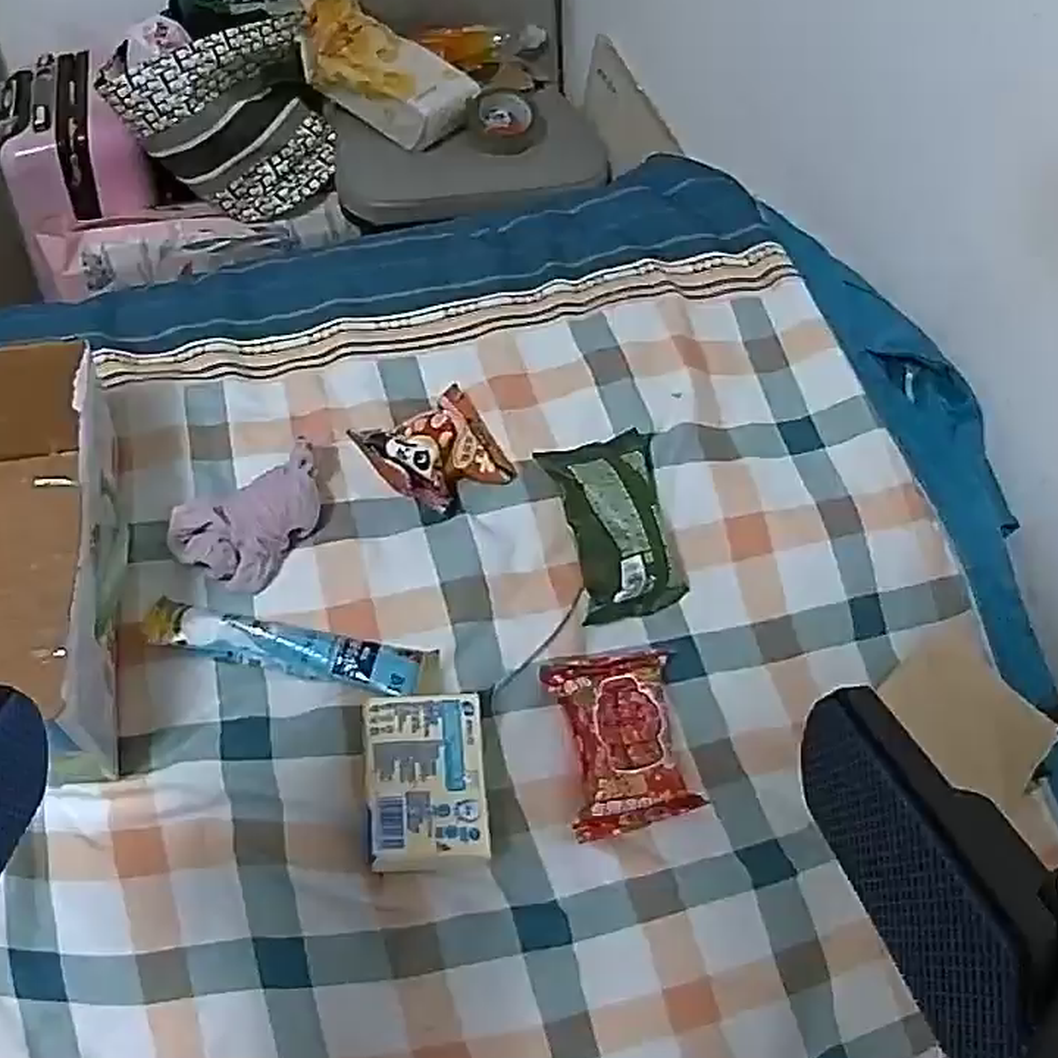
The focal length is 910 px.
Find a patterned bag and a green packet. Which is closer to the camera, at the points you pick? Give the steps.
Patterned bag: at (225, 102), depth ≈ 119.4 cm
Green packet: at (614, 525), depth ≈ 53.9 cm
Comparison: 53.9 < 119.4
Closer to the camera: green packet
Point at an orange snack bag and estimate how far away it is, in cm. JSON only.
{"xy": [438, 450], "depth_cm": 56.4}
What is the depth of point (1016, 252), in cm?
55.4
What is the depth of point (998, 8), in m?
0.51
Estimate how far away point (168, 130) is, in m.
1.18
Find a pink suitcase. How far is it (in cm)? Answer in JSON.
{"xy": [69, 156], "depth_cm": 121.1}
